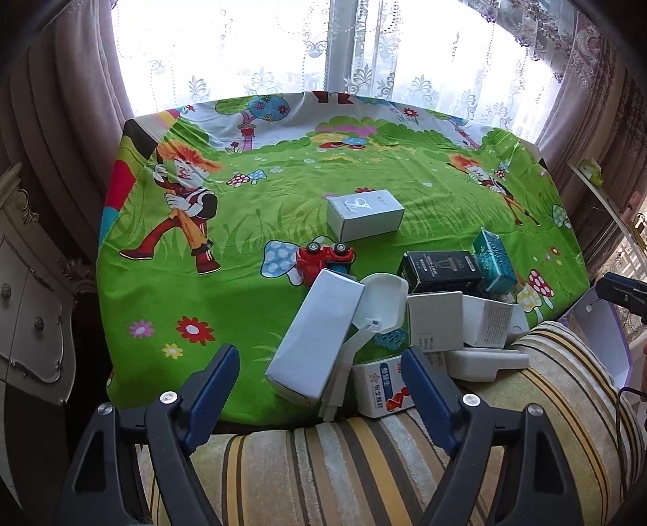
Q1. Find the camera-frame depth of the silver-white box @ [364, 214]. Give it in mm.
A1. 262 millimetres

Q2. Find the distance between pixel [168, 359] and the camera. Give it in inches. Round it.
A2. 7 inches

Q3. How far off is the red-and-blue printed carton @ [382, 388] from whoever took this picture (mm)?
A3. 157 millimetres

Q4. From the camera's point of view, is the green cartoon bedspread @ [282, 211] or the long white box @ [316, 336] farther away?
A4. the green cartoon bedspread

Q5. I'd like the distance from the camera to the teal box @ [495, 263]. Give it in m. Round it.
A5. 0.20 metres

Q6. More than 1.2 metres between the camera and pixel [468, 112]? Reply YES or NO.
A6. NO

